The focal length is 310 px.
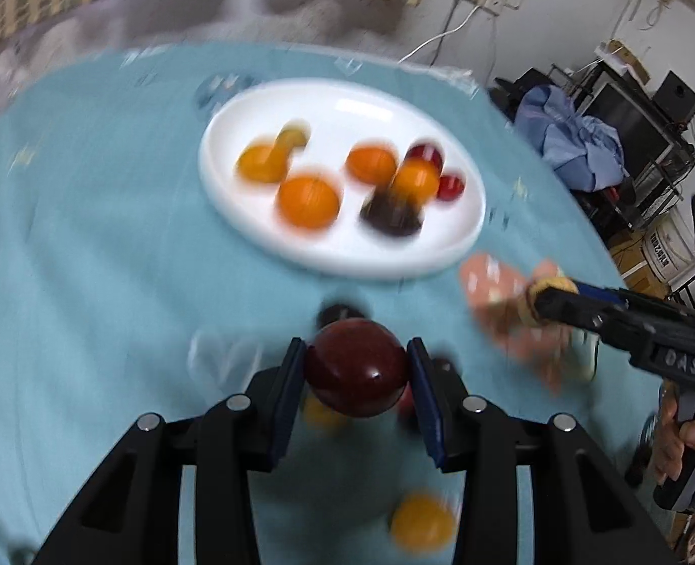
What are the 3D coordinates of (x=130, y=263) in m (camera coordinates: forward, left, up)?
(0.172, 0.148, 0.011)

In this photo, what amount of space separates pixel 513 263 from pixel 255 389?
0.26 meters

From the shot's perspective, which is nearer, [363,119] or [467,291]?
[467,291]

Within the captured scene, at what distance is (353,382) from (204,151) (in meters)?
0.20

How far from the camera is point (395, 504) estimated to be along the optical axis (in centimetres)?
14.5

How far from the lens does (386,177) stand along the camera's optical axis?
24.6 centimetres

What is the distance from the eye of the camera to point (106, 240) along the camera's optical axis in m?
0.17

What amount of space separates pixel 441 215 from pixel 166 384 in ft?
0.82

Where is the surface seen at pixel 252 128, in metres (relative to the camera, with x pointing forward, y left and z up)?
(0.254, 0.090, 0.142)

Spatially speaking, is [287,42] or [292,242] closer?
[292,242]

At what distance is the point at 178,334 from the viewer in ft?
0.53

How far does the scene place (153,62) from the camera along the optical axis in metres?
0.30

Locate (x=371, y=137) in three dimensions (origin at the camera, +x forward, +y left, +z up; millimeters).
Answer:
(302, -25, 153)

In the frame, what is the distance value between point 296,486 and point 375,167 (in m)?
0.23

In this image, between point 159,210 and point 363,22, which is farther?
point 363,22

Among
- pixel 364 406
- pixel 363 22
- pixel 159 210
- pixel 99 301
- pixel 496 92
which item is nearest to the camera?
pixel 364 406

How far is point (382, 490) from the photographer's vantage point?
0.15 m

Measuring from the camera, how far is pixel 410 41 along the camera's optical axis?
31.76 inches

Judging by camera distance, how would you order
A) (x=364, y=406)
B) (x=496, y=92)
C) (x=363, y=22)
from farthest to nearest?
(x=496, y=92)
(x=363, y=22)
(x=364, y=406)

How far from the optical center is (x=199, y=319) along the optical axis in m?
0.17

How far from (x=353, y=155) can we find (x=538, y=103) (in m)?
0.99

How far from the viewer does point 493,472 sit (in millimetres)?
53

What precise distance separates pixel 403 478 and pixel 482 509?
0.13 meters
